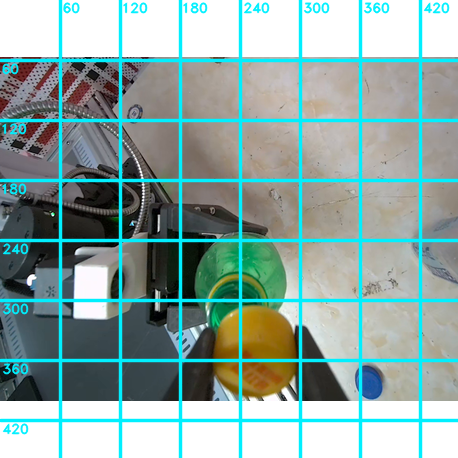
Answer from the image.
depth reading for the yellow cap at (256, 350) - 8.1 cm
